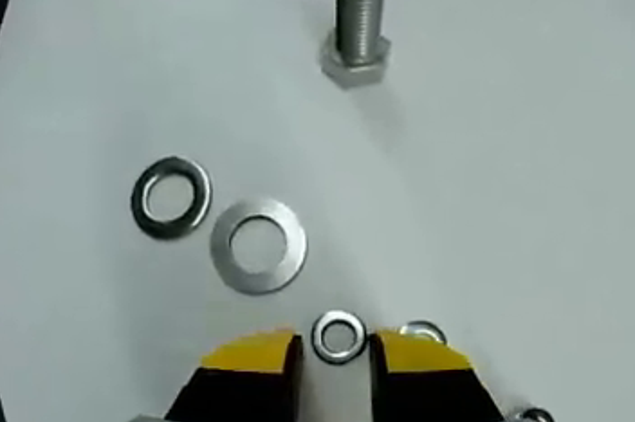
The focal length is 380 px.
the grey washer at (x=242, y=280) width, estimated (cm): 3.5
real distance the grey washer at (x=242, y=280) to the small washer at (x=334, y=320) (cm): 3.6
